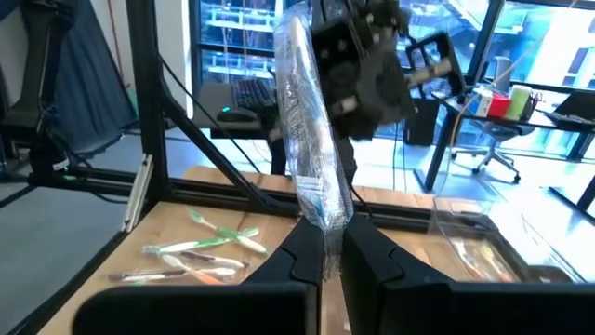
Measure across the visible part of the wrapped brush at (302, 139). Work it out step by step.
True size ~ 1.9 cm
Edge pixels: (284, 144), (331, 133)
Size in the image = sqrt((331 - 284)**2 + (144 - 133)**2) = 48 px
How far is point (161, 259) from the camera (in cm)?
48.1
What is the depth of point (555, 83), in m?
3.357
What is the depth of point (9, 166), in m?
2.236
